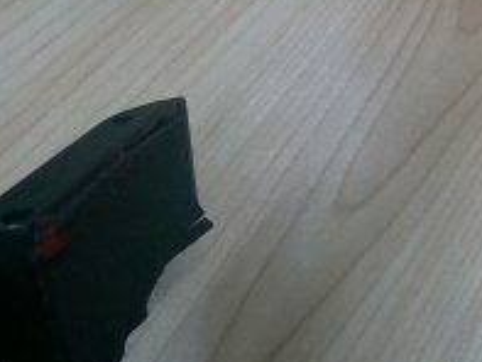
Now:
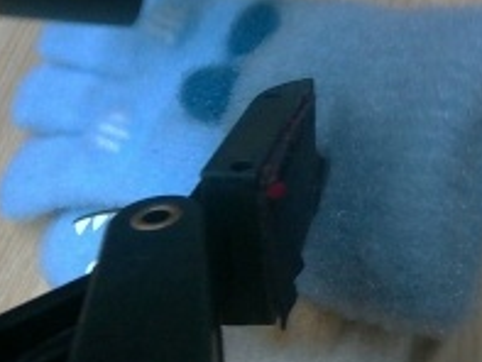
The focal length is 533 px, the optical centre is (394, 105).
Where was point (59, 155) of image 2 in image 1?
out of view
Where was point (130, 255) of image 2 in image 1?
on the gripper
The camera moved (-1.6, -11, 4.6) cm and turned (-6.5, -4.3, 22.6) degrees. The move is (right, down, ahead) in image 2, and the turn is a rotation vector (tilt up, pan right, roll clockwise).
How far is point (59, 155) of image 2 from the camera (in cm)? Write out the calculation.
In image 1: out of view, so can't triangulate
Depth by eye ≈ 13.5 cm
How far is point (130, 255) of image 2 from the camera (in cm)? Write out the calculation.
In image 1: it moves with the camera, so can't triangulate
Depth by eye ≈ 6.0 cm
